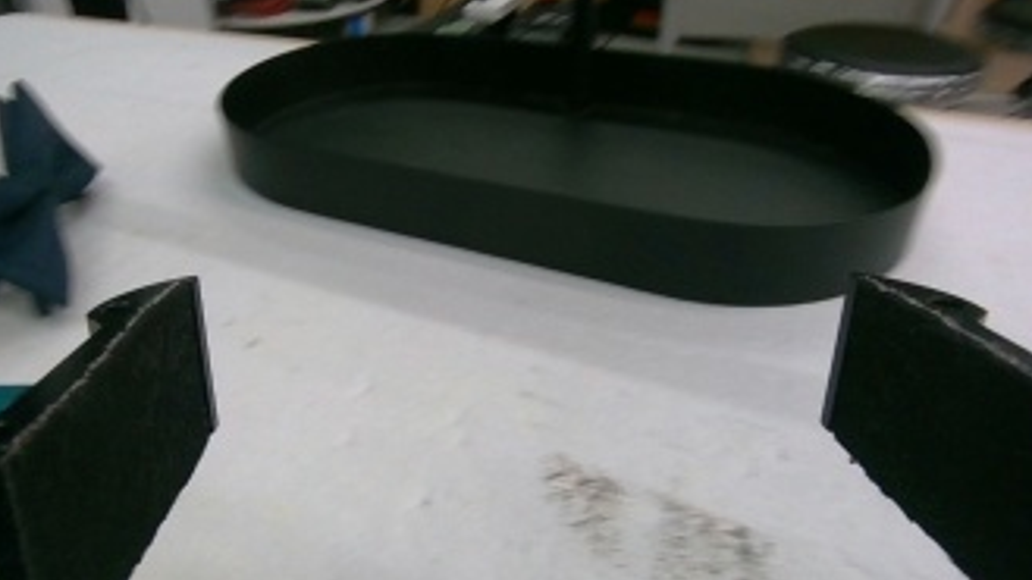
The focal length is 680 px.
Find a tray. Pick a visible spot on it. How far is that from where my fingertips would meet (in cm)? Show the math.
Where the fingertips would meet: pixel (498, 318), depth: about 11.2 cm
Tray: pixel (566, 239), depth: about 22.6 cm
Ahead = object depth - fingertip depth = 22.6 - 11.2 = 11.4 cm
Right of the fingertips: about 3.1 cm
Down from the fingertips: about -1.9 cm
Straight-line distance = sqrt(ahead^2 + right^2 + down^2) = sqrt(11.4^2 + 3.1^2 + (-1.9)^2) = 12.0 cm
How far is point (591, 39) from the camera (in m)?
0.326
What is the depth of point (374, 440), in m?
0.173
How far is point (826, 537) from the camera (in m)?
0.145
